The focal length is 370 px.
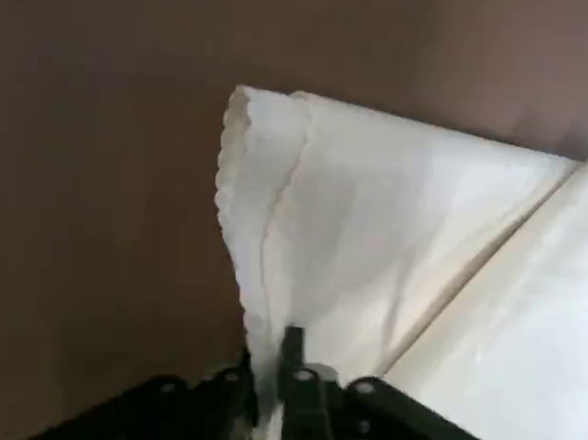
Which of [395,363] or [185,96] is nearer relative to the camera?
[185,96]

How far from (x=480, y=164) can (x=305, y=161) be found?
8.2 centimetres

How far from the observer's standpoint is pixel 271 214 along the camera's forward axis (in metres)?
0.140

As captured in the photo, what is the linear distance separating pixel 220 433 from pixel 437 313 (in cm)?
13.1

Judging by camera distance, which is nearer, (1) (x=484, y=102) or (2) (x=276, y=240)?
(2) (x=276, y=240)

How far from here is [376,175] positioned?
149 millimetres

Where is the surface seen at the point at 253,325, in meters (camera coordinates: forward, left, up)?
(0.143, 0.016, -0.041)

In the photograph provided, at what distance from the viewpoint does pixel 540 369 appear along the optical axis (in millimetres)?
184

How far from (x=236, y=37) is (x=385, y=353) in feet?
0.479

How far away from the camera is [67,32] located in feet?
0.344

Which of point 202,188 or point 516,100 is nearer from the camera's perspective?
point 202,188

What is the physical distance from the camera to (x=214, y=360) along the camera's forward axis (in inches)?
5.97

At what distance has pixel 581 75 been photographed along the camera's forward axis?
0.625 ft

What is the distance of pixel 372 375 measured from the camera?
0.563 feet

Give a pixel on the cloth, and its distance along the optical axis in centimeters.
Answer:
(371, 232), 15.4 centimeters

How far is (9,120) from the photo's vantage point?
105 millimetres

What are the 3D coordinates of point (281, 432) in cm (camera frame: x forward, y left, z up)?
(7.8, 0.3, -4.6)

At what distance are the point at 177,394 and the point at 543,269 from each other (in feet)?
0.570
